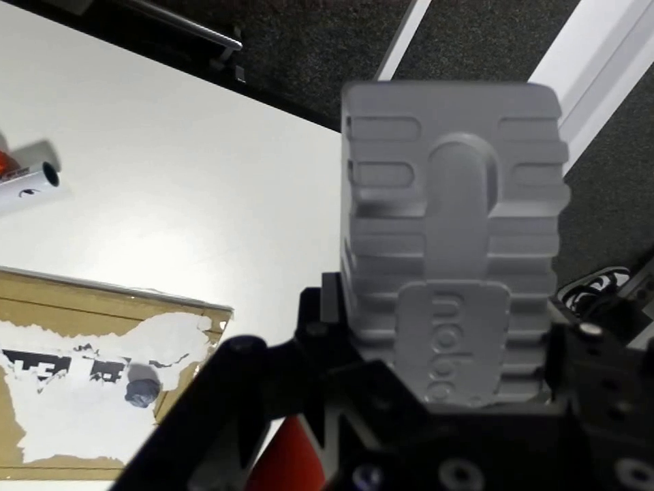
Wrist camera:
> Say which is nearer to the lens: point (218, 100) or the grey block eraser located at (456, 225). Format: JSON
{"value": "grey block eraser located at (456, 225)"}
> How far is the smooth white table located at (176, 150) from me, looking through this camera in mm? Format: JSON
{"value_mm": 334}
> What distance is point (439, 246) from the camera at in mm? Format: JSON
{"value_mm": 124}
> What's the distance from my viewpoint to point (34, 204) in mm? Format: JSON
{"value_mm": 334}
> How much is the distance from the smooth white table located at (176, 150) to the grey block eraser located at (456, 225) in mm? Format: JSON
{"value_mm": 262}
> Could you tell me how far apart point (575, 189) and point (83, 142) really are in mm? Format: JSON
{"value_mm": 1513}
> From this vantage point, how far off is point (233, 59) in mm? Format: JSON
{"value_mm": 990}
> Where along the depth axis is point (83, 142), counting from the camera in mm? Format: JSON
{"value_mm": 316}
